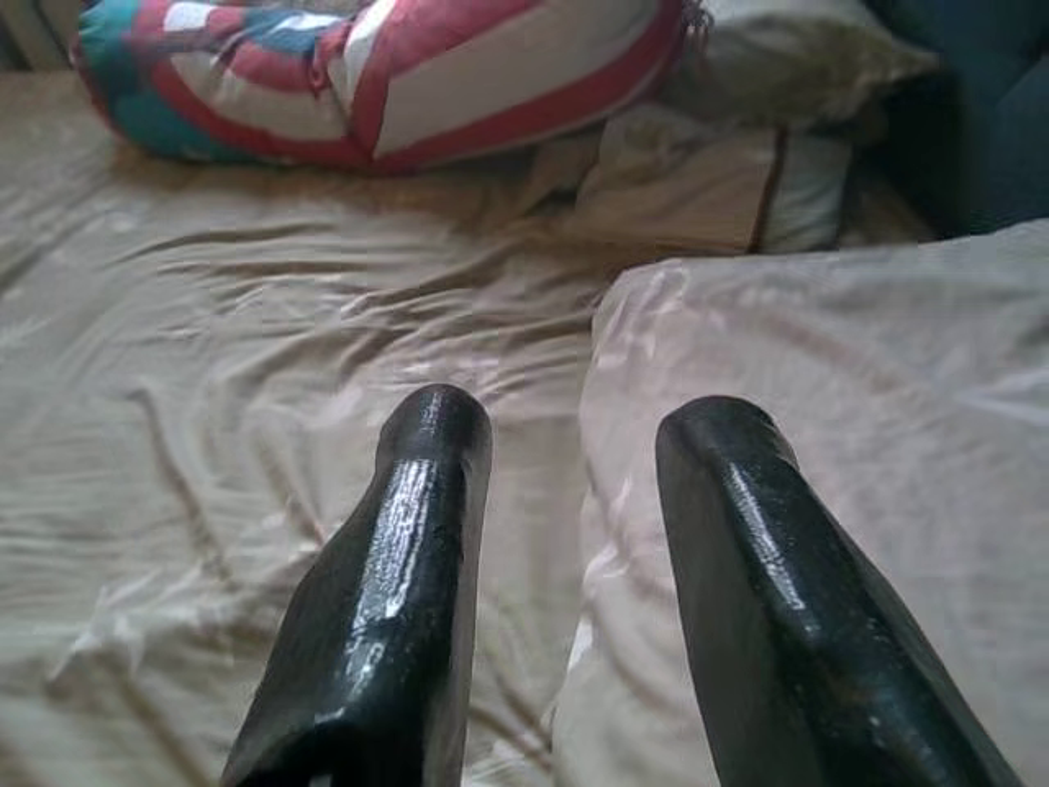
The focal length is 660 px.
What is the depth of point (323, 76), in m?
0.797
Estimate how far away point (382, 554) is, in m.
0.062
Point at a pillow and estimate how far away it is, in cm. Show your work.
Position in the image: (799, 64)
Edge pixels: (685, 63), (936, 63)
Apparent size = 936 - 685 = 251 px
Real size ≈ 25.5 cm
Depth = focal length · real size / apparent size = 660 · 25.5 / 251 = 67.1 cm
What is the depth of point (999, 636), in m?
0.279
